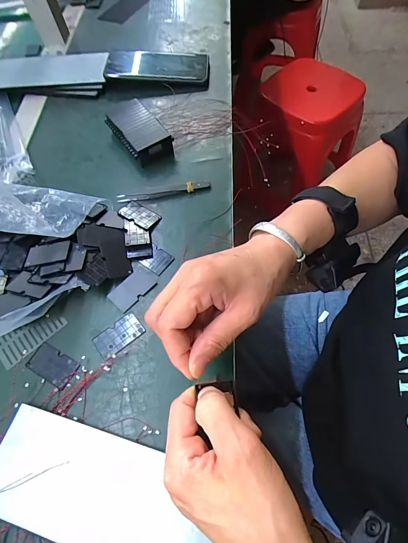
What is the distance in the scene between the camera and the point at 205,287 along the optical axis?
0.22 metres

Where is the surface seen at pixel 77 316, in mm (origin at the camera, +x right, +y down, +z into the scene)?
(-135, 48, 336)

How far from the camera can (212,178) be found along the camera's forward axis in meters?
0.41

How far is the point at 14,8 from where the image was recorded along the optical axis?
2.339 ft

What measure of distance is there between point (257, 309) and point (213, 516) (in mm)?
129

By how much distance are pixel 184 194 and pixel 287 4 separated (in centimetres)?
126.2

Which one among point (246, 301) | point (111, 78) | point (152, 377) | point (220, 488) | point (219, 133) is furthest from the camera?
point (111, 78)

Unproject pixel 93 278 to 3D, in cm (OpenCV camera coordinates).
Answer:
(-11.8, 0.8, 33.6)

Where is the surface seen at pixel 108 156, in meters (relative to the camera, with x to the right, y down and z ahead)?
(-0.135, -0.164, 0.450)

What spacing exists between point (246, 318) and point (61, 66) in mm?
539

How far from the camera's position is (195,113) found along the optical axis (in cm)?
46.5

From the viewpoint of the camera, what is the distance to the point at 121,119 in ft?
1.43

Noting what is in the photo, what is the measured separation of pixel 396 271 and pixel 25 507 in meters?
0.37

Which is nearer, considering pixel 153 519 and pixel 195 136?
pixel 153 519

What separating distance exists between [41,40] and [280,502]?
0.78m

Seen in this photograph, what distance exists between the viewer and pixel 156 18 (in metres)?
0.60

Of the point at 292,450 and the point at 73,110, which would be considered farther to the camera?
the point at 73,110

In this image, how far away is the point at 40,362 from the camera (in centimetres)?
31.6

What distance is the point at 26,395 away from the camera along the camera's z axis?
299 mm

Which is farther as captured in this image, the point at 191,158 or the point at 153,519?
the point at 191,158

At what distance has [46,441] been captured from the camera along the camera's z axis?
27.4cm

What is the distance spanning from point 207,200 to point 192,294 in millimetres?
204

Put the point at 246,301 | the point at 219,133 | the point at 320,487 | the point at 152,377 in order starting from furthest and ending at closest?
1. the point at 219,133
2. the point at 320,487
3. the point at 152,377
4. the point at 246,301
